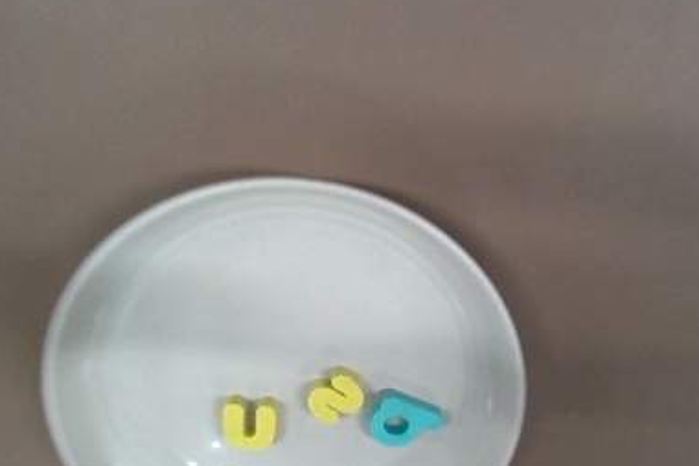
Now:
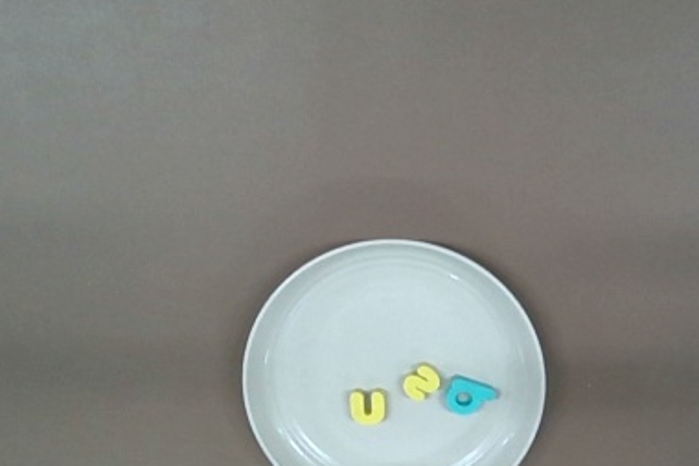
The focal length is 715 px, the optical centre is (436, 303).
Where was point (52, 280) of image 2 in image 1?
out of view
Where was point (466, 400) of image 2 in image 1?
[399, 426]
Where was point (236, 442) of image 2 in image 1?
[41, 461]
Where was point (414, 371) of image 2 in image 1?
[326, 379]
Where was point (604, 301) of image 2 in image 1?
[618, 297]
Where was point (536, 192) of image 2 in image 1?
[544, 124]
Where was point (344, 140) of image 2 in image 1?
out of view
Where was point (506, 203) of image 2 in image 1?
[496, 136]
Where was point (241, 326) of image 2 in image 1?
[48, 294]
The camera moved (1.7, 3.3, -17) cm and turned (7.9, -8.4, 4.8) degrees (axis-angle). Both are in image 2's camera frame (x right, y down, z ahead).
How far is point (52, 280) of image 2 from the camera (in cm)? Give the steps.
Match in image 1: out of view, so can't triangulate
Estimated depth ≈ 47.9 cm
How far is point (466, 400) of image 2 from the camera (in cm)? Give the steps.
Match in image 1: (399, 426)
Lens distortion: small
Without the rotation = (399, 426) rotated by (-7.9, 8.4, -4.8) degrees = (520, 530)
Disparity in y = 530 − 400 = 130 px
Pixels from centre = 530 − 303 = 227 px
Depth = (focal length × move down − pixels from centre × move ahead) / disparity = (715 × 3.3 − 227 × (-17)) / 130 = (2359.5 − (-3859)) / 130 = 6218.5 / 130 = 47.8 cm
